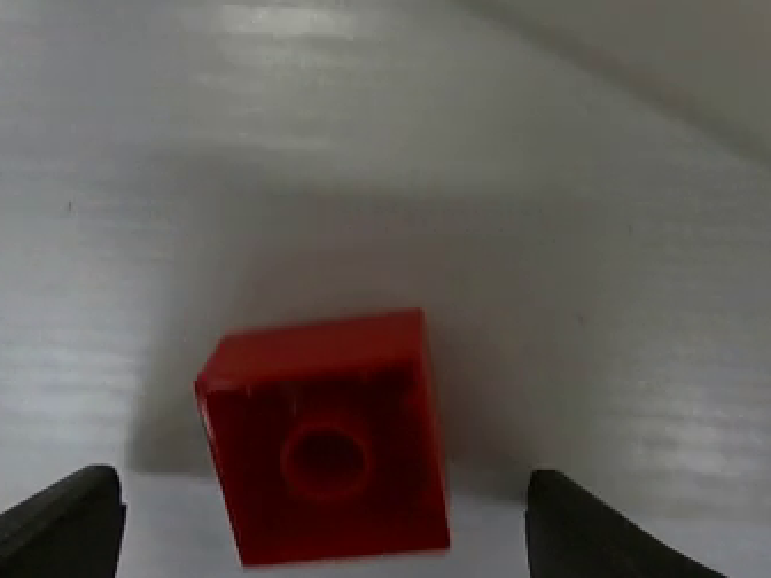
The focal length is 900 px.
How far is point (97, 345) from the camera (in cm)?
14.8
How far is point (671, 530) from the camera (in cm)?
15.2
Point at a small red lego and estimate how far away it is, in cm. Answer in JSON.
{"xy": [317, 409], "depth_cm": 12.7}
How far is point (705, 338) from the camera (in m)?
0.14
